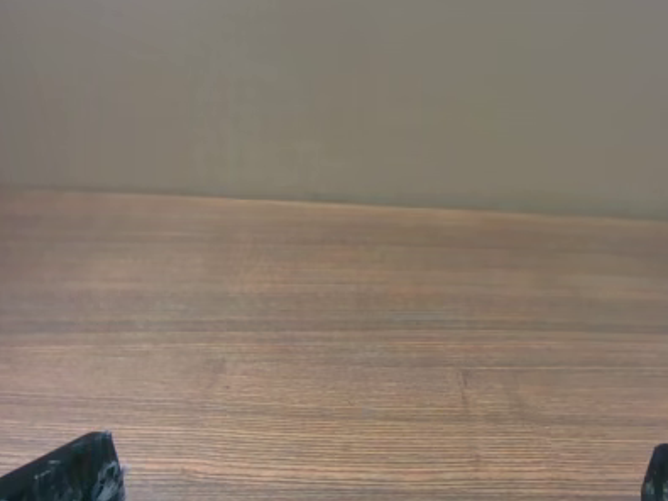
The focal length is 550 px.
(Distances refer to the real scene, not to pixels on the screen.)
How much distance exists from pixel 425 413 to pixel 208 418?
13.2cm

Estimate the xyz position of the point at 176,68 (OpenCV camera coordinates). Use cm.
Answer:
(-15.9, -18.6, 58.8)

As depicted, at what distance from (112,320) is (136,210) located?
7.97 inches

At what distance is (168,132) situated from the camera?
2.035ft

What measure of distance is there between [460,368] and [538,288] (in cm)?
14.2

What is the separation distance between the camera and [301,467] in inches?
11.88

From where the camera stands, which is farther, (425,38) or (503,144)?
(503,144)

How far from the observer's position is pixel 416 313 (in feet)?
1.428

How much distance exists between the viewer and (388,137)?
606 mm

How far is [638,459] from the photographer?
30.3 cm

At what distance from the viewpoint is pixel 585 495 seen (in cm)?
28.2

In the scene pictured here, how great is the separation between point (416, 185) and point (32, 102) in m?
0.418

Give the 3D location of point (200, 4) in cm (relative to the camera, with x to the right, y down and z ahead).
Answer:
(-12.8, -24.0, 55.8)

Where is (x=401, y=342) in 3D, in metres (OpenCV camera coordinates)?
(0.051, 0.069, 0.404)

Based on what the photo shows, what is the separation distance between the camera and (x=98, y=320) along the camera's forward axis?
0.426m

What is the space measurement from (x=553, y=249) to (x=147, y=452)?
0.415 m

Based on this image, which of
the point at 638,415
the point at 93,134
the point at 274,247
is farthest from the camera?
the point at 93,134

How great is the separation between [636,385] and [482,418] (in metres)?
0.122

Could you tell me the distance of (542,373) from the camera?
372 millimetres

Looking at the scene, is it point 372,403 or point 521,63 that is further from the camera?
point 521,63

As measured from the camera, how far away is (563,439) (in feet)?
1.043

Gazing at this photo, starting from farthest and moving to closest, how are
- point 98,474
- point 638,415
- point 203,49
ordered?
point 203,49, point 638,415, point 98,474

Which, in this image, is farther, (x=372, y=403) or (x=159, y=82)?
(x=159, y=82)
